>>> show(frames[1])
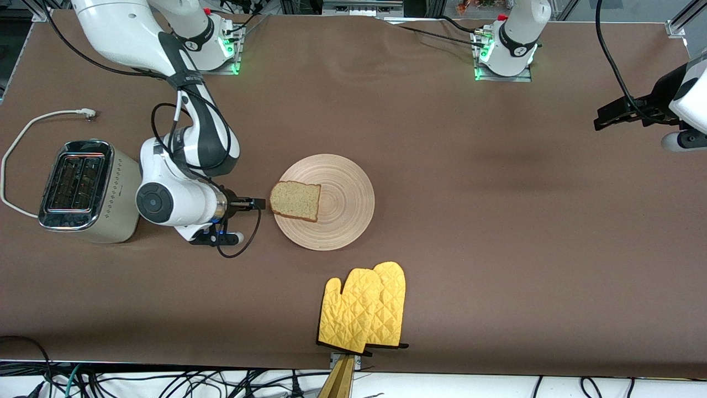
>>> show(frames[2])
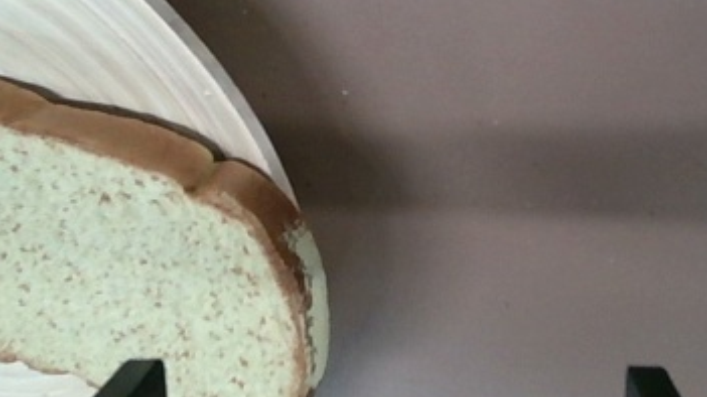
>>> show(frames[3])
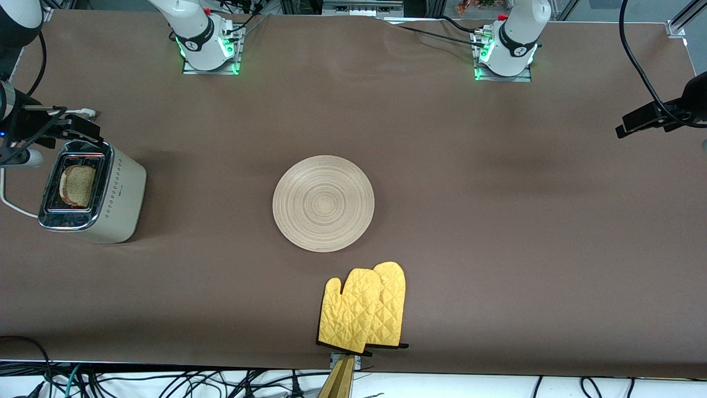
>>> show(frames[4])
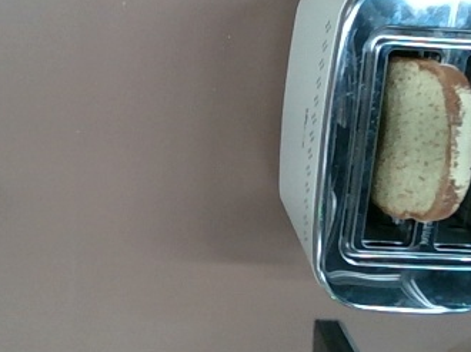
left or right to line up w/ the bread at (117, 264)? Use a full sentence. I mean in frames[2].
Relative to the end effector, the bread at (117, 264) falls on the left.
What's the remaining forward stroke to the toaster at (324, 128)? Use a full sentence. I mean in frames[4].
Counting only the direction the gripper points, the toaster at (324, 128) is ahead of the jaw tips by 21.6cm.
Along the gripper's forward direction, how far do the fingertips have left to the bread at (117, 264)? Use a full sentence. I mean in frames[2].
In the gripper's forward direction, the gap from the tips to the bread at (117, 264) measures 8.3cm.
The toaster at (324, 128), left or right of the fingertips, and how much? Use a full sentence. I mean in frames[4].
Seen from the wrist camera, the toaster at (324, 128) is offset from the fingertips by 10.3cm right.
